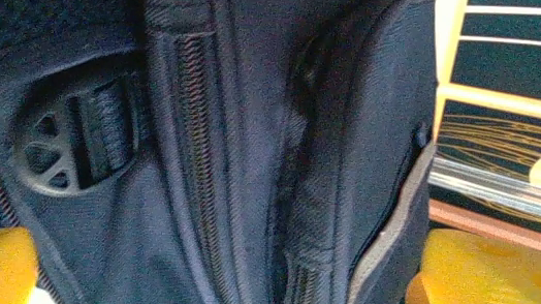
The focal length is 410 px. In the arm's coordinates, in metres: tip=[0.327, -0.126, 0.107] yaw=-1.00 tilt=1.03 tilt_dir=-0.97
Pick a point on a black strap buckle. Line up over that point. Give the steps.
Black strap buckle: at (62, 140)
Spot straight below the gripper: (99, 191)
Offset right in the picture ~ -0.006 m
Offset up in the picture ~ 0.020 m
Picture right, in the arm's axes = (cos(yaw), sin(yaw)) = (cos(-1.00), sin(-1.00)) = (0.540, -0.841)
Picture up, in the arm's axes = (-sin(yaw), cos(yaw)) = (0.841, 0.540)
Move = offset right * picture right + offset up * picture up = -0.006 * (0.540, -0.841) + 0.020 * (0.841, 0.540) = (0.014, 0.016) m
Target = tip + move = (0.327, -0.126) + (0.014, 0.016) = (0.341, -0.110) m
Distance to move = sqrt(0.014**2 + 0.016**2) = 0.021 m
Lined up before moving (within 0.02 m)? 0.021 >= 0.02, so no
